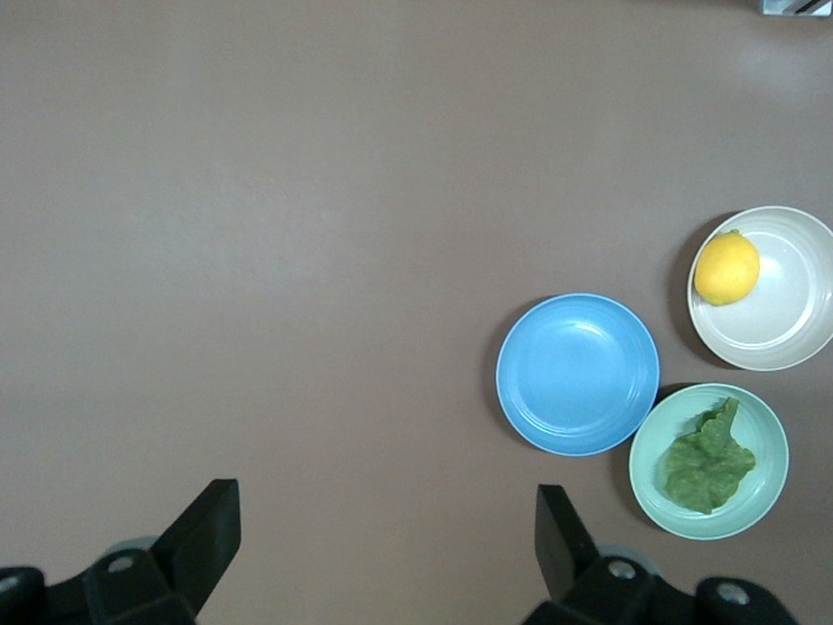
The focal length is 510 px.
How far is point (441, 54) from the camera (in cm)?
59.8
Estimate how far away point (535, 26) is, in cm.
59.8
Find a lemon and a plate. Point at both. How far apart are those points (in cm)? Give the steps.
Lemon: at (726, 270), depth: about 56.8 cm
Plate: at (577, 376), depth: about 61.9 cm
Offset across the image: about 20.0 cm
Depth offset = 61.9 - 56.8 = 5.1 cm
Total distance = sqrt(offset across the image^2 + depth offset^2) = sqrt(20.0^2 + 5.1^2) = 20.6 cm
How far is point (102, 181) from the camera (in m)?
0.60
